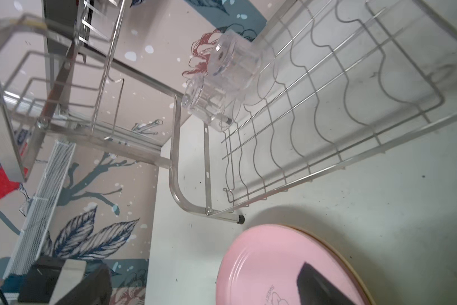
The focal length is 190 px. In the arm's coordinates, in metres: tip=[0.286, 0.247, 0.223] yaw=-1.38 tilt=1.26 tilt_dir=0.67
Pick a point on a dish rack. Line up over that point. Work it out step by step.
Dish rack: at (363, 79)
Spot straight below the gripper: (346, 277)
Gap right in the image ≈ 0.082 m
Gap up in the image ≈ 0.203 m
Image right, in the arm's axes = (cos(yaw), sin(yaw)) = (cos(-1.38), sin(-1.38)) = (0.190, -0.982)
Image up, in the arm's axes = (-sin(yaw), cos(yaw)) = (0.982, 0.190)
Move = gap right × image right + gap up × image up = 0.082 × (0.190, -0.982) + 0.203 × (0.982, 0.190) = (0.215, -0.042) m
Goal = tip + move = (0.286, 0.247) + (0.215, -0.042) = (0.501, 0.205) m
Length of the move = √(0.215² + (-0.042)²) = 0.219 m
Lined up already (within 0.02 m)? 0.219 ≥ 0.02, so no
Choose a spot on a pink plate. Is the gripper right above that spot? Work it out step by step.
Pink plate: at (257, 297)
Spot straight below the gripper: (346, 277)
Gap right in the image ≈ -0.128 m
Gap up in the image ≈ -0.019 m
Image right, in the arm's axes = (cos(yaw), sin(yaw)) = (cos(-1.38), sin(-1.38)) = (0.190, -0.982)
Image up, in the arm's axes = (-sin(yaw), cos(yaw)) = (0.982, 0.190)
Move = gap right × image right + gap up × image up = -0.128 × (0.190, -0.982) + (-0.019) × (0.982, 0.190) = (-0.043, 0.122) m
Goal = tip + move = (0.286, 0.247) + (-0.043, 0.122) = (0.243, 0.369) m
Length of the move = √((-0.043)² + 0.122²) = 0.129 m
Lined up (within 0.02 m)? 0.129 ≥ 0.02, so no
